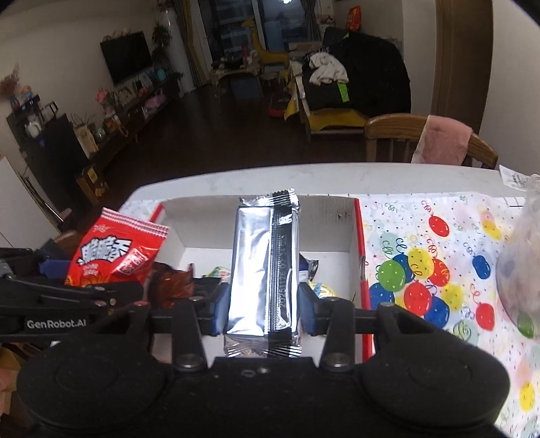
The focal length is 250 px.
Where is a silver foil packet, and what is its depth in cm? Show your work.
Position in the image: (263, 311)
Edges: (231, 272), (298, 272)
Size in pixels = 298 - 231 = 67 px
True size: about 3.9 cm
Depth = focal length * true size / size in pixels = 250 * 3.9 / 67 = 14.6 cm
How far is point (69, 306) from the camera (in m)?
0.092
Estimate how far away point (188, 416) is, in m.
0.038
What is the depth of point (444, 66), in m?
1.301
